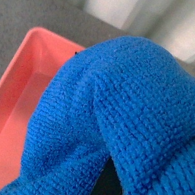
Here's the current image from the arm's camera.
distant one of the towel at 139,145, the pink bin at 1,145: pink bin
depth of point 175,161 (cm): 6.8
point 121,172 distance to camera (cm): 6.9
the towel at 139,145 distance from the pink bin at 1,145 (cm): 31.1
